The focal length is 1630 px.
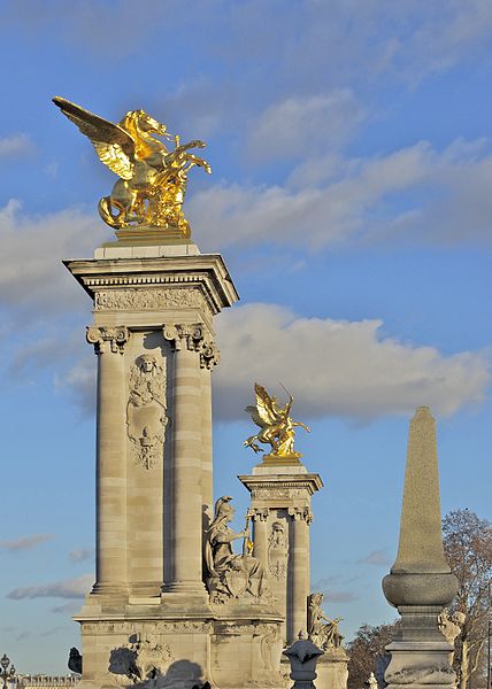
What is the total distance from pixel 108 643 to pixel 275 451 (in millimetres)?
30950

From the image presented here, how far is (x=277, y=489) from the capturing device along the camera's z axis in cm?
6309

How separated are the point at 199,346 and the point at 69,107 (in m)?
6.22

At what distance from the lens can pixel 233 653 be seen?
34.5 meters

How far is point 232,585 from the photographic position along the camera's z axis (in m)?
35.1

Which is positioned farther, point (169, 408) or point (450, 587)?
point (169, 408)

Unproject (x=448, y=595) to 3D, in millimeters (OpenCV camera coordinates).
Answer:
(1985, 2457, 15945)

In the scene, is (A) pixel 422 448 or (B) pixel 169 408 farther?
(B) pixel 169 408

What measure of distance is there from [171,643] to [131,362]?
617 centimetres

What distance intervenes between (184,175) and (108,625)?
10170 millimetres

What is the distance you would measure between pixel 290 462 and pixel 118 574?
2974 centimetres

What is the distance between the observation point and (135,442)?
3519 centimetres

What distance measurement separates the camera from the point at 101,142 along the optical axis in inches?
1449

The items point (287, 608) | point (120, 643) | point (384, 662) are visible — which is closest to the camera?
point (384, 662)

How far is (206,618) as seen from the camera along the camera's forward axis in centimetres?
3359

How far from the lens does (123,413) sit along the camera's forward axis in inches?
1391

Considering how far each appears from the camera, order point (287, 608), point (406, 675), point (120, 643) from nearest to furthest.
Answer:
point (406, 675) → point (120, 643) → point (287, 608)

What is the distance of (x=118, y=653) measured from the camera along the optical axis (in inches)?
1328

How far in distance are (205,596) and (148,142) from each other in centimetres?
1039

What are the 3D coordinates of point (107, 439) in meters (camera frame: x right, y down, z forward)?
(-2.98, 2.04, 35.09)

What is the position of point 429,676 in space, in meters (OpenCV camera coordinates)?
(1.77, 3.22, 15.77)

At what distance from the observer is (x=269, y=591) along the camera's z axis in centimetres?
3638
